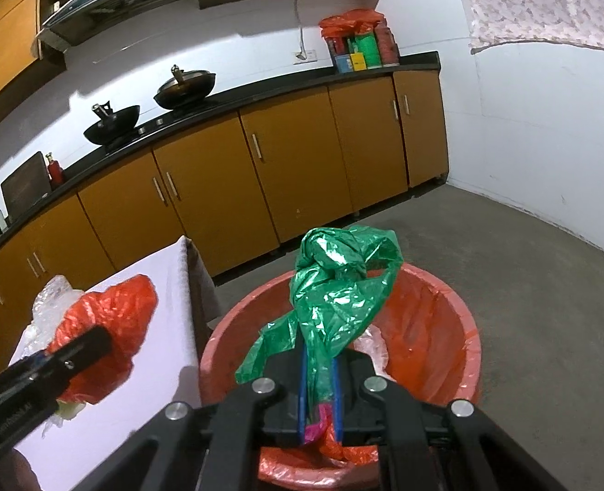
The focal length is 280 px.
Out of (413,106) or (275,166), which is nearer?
(275,166)

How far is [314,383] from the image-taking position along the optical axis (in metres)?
0.094

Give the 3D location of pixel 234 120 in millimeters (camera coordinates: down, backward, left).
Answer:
(-506, -1039, 274)

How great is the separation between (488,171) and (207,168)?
4.671ft

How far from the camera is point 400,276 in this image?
1.065 feet

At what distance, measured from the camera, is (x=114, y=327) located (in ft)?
0.483

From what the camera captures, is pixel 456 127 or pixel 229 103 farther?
pixel 456 127

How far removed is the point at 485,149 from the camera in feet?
4.038

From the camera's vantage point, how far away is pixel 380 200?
1.461 metres

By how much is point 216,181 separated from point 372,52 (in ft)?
4.072

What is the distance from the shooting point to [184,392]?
225 millimetres

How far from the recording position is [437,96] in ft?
4.315

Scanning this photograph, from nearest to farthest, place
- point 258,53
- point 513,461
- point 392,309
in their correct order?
point 513,461, point 392,309, point 258,53

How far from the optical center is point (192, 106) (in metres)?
1.178

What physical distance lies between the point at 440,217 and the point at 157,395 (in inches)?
55.50

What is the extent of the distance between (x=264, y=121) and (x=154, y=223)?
2.046 feet

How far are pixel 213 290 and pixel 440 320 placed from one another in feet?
1.675

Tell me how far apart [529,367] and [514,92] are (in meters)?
1.189

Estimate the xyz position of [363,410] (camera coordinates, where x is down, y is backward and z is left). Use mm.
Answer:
(45, -66, -16)

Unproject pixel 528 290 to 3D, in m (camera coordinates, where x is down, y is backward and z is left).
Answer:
(0.149, -0.755, -0.804)

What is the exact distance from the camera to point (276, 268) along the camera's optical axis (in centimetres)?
130.8

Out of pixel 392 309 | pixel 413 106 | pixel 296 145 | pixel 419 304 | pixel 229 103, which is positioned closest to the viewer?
pixel 419 304

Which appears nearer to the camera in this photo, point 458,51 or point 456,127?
point 458,51
